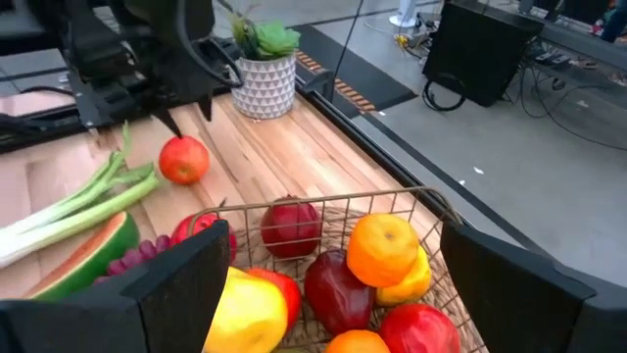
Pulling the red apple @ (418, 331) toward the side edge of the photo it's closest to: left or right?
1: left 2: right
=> 2
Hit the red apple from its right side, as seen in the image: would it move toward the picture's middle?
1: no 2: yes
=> 2
